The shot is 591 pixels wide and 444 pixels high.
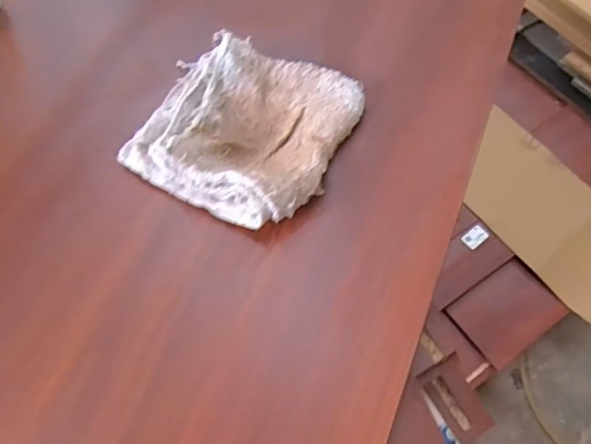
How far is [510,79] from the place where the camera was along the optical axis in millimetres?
1410

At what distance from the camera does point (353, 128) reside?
1.410 feet

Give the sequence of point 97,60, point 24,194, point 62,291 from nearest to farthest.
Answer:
point 62,291 → point 24,194 → point 97,60

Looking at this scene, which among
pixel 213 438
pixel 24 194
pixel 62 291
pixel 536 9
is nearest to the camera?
pixel 213 438

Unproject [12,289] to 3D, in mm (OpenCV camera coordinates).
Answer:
(-216, 52, 380)

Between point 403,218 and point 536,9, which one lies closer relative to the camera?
point 403,218

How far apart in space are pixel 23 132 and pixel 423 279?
37.4 centimetres

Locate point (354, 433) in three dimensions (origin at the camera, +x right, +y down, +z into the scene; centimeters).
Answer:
(3.9, 14.0, 33.1)

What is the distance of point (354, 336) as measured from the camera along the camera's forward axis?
0.359 meters

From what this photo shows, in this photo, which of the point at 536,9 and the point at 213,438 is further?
the point at 536,9

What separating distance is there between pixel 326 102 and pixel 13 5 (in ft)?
1.242

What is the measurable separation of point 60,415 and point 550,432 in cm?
117.3

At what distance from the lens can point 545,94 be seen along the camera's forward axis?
1.386 meters

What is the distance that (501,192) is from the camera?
1180 millimetres

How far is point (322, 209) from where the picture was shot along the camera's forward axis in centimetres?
40.2

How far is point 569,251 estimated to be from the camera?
1.138 m

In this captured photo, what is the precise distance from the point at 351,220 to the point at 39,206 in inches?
10.13

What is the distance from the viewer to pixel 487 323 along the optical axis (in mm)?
1130

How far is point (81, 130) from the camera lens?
450 mm

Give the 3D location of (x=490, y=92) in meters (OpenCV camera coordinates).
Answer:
(0.172, -0.114, 0.442)

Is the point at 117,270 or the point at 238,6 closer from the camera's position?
the point at 117,270

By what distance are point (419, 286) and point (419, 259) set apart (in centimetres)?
2.1

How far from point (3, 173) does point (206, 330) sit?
0.758 ft
